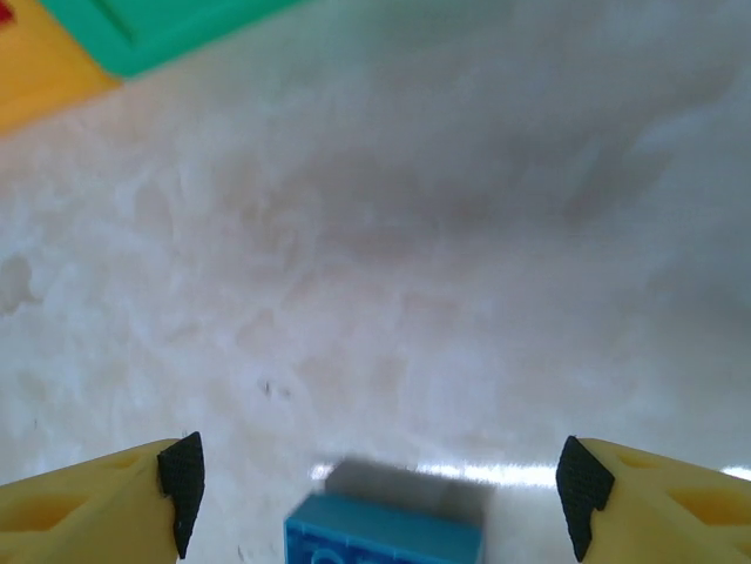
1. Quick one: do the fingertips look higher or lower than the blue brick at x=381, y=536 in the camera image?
In the camera image, the fingertips appear higher than the blue brick at x=381, y=536.
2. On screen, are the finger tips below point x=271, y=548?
No.
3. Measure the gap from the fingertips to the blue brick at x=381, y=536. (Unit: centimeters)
Looks like 7.0 centimeters.
